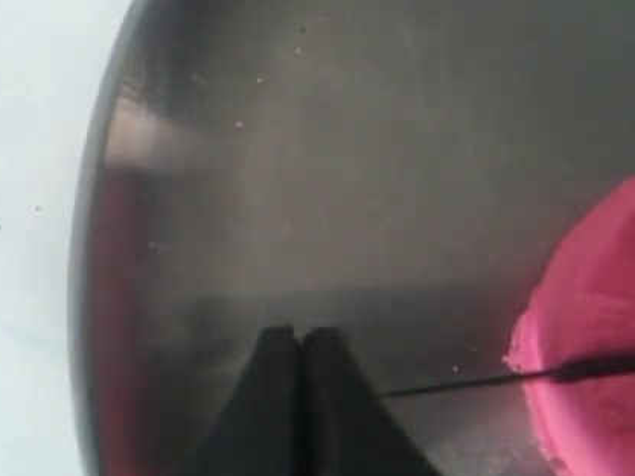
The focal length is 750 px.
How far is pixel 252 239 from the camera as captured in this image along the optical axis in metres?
0.149

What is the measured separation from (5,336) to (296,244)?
0.209 ft

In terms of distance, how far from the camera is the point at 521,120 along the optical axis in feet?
0.483

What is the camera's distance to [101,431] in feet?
0.458

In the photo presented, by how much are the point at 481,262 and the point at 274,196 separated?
0.138ft

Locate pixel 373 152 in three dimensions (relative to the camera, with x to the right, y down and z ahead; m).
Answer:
(0.011, -0.017, 0.149)

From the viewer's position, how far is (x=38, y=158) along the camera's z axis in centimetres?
16.0

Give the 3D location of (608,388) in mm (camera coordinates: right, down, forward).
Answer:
(42, 22, 114)

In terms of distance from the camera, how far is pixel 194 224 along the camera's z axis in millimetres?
148

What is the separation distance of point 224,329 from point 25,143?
6.1 centimetres

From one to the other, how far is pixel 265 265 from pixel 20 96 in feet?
0.220

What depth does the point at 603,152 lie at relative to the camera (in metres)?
0.145

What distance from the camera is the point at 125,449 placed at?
139 mm

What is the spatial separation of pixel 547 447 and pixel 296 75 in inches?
3.32

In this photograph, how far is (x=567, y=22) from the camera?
0.148 metres

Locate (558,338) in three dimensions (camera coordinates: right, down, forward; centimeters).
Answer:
(3.7, 1.5, 11.9)

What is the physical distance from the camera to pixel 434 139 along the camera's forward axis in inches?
5.85
